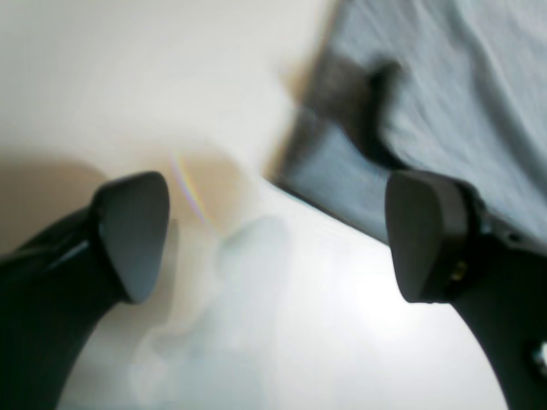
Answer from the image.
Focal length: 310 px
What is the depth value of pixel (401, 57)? Looks like 21.0 centimetres.
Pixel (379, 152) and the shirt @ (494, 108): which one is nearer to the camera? Pixel (379, 152), it seems.
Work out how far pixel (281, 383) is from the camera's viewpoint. Its depth is about 16.1 centimetres.
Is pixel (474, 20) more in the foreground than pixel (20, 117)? No.
